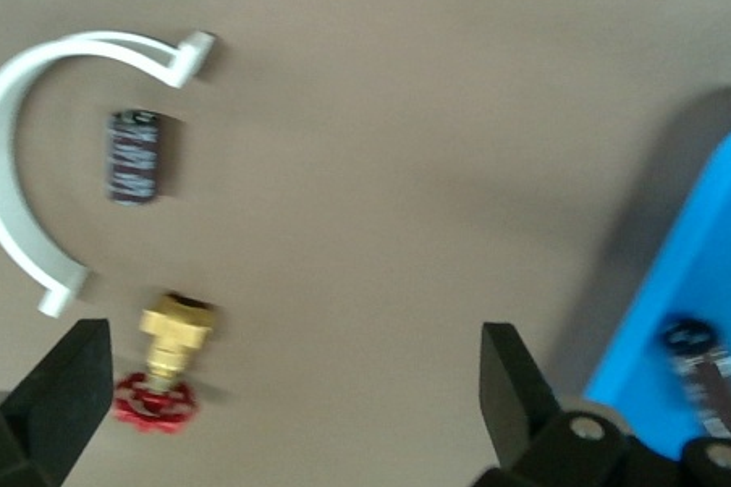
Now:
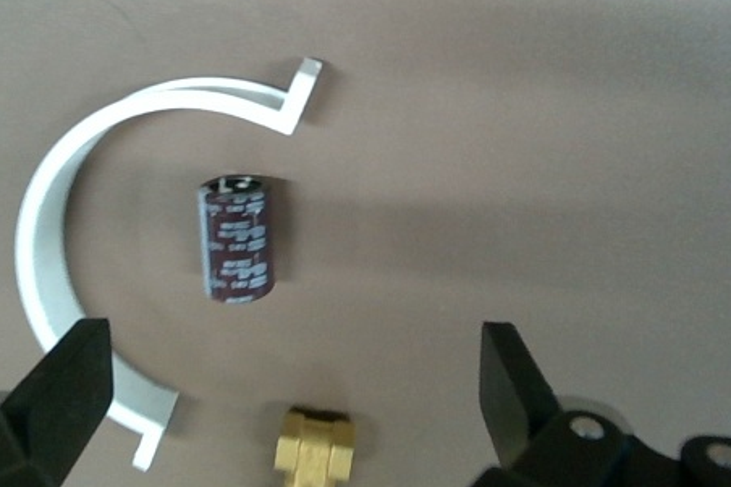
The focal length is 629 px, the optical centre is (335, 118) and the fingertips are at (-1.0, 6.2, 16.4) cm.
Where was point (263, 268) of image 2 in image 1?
[150, 183]
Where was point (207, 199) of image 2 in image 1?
[110, 125]
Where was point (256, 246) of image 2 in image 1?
[144, 166]
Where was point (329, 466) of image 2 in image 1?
[180, 336]
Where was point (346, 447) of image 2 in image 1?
[200, 326]
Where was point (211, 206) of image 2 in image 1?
[111, 130]
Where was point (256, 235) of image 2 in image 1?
[145, 158]
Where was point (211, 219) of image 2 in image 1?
[110, 140]
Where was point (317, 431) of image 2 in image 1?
[180, 311]
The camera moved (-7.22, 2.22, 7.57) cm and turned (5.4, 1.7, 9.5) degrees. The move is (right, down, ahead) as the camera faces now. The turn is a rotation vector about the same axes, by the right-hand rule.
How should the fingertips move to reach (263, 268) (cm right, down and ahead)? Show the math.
In image 1: (150, 183)
Lens distortion: small
With the camera's turn undone = (150, 183) rotated by (-5.4, -1.7, -9.5) degrees = (145, 277)
Parallax in x = 145 - 263 = -118 px
Pixels from centre = 145 - 335 = -190 px
Depth = (focal length * move right - pixels from centre * move ahead) / parallax = (629 * (-7.22) - (-190) * 7.57) / (-118) = (-4541.38 - (-1438.3)) / (-118) = -3103.08 / (-118) = 26.3 cm
Right of the camera = (x - centre x) * depth / focal length = (263 - 335) * 26.3 / 629 = -3.0 cm
Down from the camera = (y - centre y) * depth / focal length = (268 - 118) * 26.3 / 629 = 6.3 cm
From the fingertips = (right, down, depth) - fingertips = (-3.0, 6.3, 26.3) - (-1.0, 6.2, 16.4) = (-2.0, 0.1, 9.9) cm
Is that point where the fingertips would close? no
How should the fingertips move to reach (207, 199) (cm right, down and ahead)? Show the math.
In image 1: (110, 125)
Lens distortion: small
With the camera's turn undone = (110, 125) rotated by (-5.4, -1.7, -9.5) degrees = (96, 224)
Parallax in x = 96 - 207 = -111 px
Pixels from centre = 96 - 335 = -239 px
Depth = (focal length * move right - pixels from centre * move ahead) / parallax = (629 * (-7.22) - (-239) * 7.57) / (-111) = (-4541.38 - (-1809.23)) / (-111) = -2732.15 / (-111) = 24.6 cm
Right of the camera = (x - centre x) * depth / focal length = (207 - 335) * 24.6 / 629 = -5.0 cm
Down from the camera = (y - centre y) * depth / focal length = (199 - 118) * 24.6 / 629 = 3.2 cm
From the fingertips = (right, down, depth) - fingertips = (-5.0, 3.2, 24.6) - (-1.0, 6.2, 16.4) = (-4.0, -3.0, 8.2) cm
Is that point where the fingertips would close? no
